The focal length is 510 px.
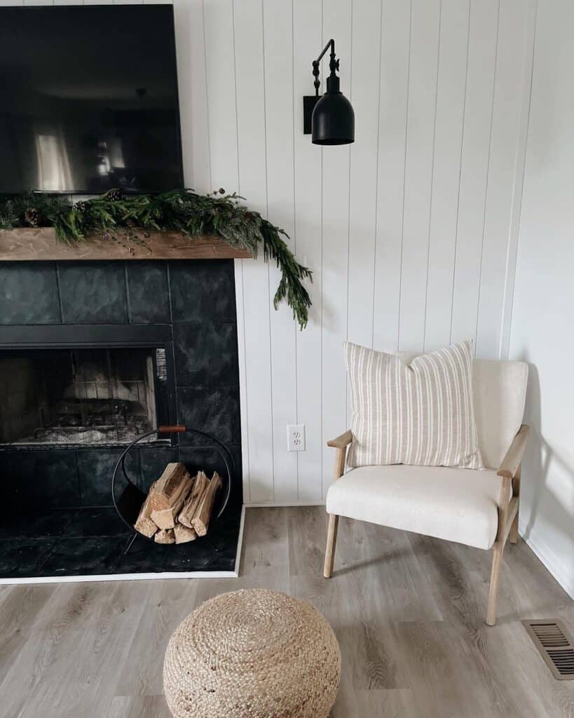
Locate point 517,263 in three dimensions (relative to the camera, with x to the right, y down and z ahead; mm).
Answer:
(1085, -450, 2385)

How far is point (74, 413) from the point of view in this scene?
8.55 ft

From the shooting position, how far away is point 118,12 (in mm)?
2105

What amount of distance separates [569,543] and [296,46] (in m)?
2.32

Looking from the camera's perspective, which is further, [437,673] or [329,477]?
[329,477]

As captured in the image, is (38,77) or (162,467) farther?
(162,467)

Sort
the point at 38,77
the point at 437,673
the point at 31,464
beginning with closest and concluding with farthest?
1. the point at 437,673
2. the point at 38,77
3. the point at 31,464

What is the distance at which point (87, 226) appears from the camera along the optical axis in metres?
2.12

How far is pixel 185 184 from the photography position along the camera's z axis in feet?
7.52

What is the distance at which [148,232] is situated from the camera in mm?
2168

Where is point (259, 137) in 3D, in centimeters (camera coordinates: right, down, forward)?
(-12, -99, 226)

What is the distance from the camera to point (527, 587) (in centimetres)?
195

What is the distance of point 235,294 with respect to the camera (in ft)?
7.89

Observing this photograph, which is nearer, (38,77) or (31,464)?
(38,77)

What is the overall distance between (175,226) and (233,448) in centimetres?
110

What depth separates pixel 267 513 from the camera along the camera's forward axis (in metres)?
2.55

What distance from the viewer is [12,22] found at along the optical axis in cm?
210

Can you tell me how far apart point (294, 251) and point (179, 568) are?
1470 millimetres

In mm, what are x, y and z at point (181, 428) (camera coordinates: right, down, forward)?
(-465, 305, 2240)

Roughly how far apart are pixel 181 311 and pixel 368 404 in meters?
0.98

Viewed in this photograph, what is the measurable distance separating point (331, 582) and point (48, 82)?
2369mm

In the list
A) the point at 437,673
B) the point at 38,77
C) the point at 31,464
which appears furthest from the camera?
the point at 31,464

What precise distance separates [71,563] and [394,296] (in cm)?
185
